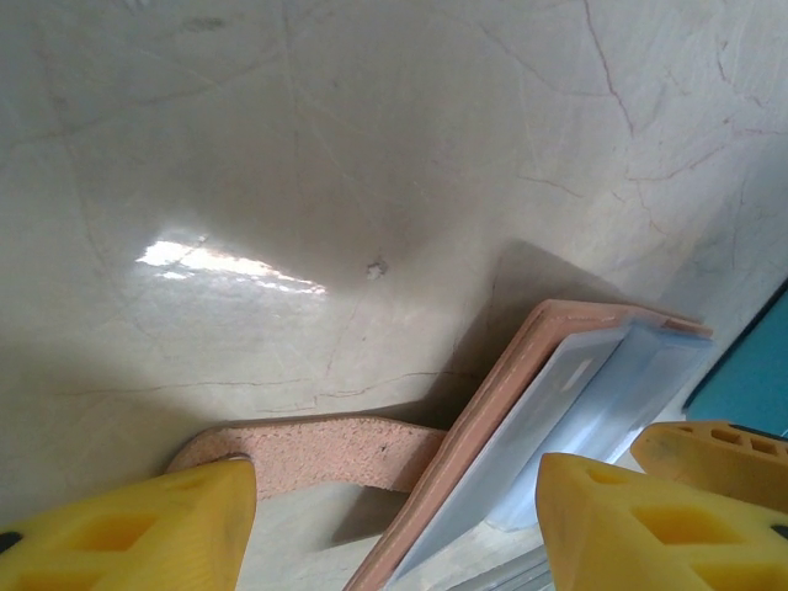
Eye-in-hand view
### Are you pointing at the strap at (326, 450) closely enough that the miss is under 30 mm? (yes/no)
Yes.

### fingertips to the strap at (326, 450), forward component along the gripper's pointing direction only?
Looks like 1.2 cm.

